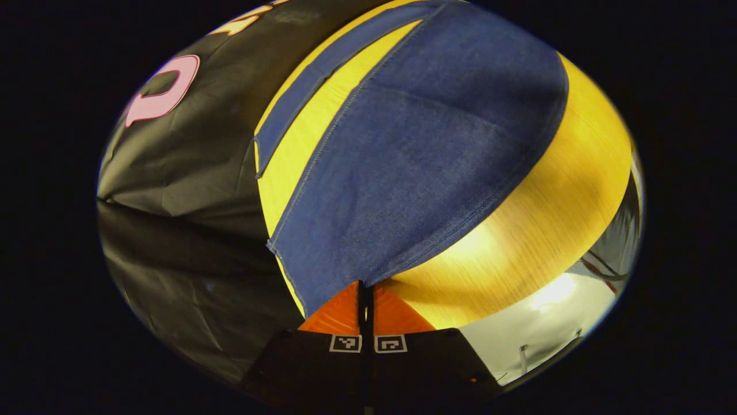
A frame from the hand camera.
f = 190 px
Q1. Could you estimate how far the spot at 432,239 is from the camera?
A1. 12.9 centimeters

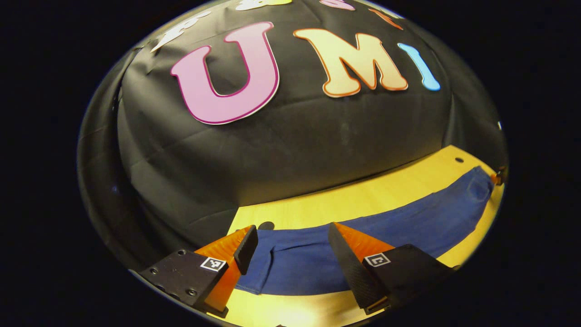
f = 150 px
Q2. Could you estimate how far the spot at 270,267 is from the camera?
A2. 25.5 centimeters

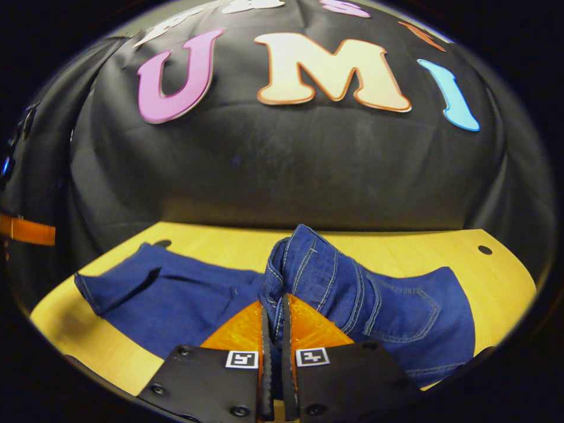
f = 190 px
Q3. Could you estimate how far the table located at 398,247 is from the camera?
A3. 38.2 centimeters

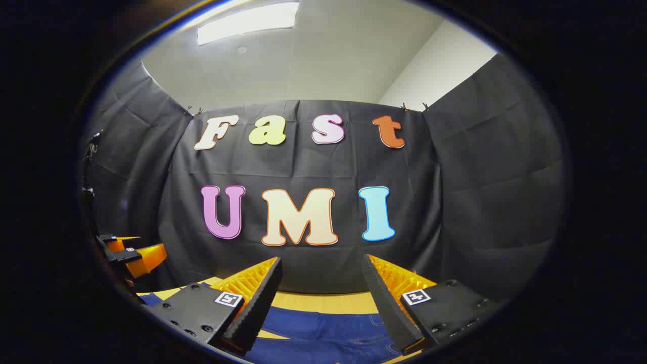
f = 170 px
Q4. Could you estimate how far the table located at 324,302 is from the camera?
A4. 59.4 centimeters

